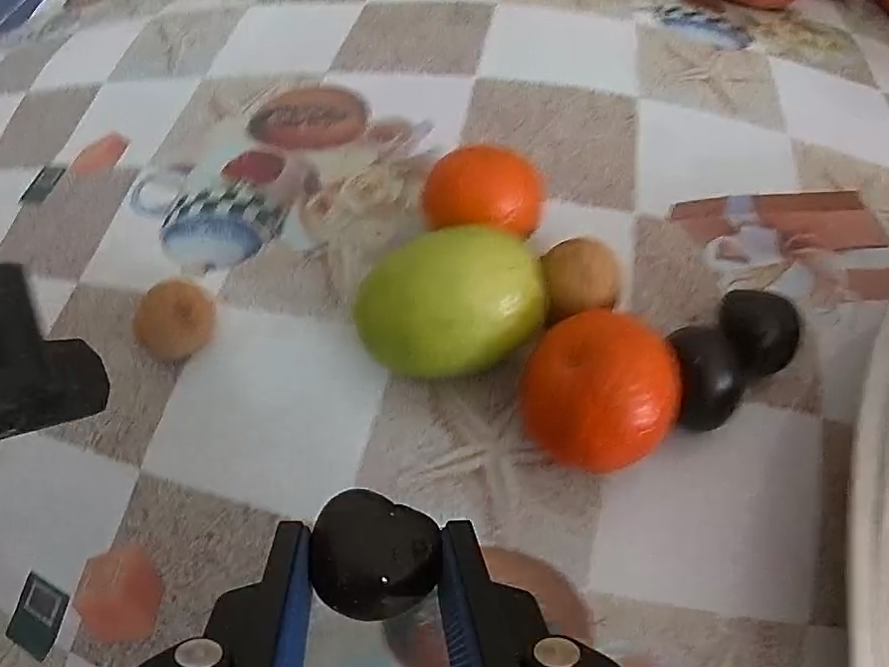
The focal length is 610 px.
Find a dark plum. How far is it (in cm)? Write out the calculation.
Position in the image: (375, 556)
Edges: (348, 617), (397, 504)
Size in the image = √((397 - 348)² + (617 - 504)²) = 123 px
Real size ≈ 2.4 cm
Depth = focal length × real size / size in the image = 610 × 2.4 / 123 = 11.9 cm
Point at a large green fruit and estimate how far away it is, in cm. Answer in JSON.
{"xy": [448, 301], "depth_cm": 14.4}
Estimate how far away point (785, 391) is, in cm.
14.8
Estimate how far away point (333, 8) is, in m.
0.268
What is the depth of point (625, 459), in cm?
13.2
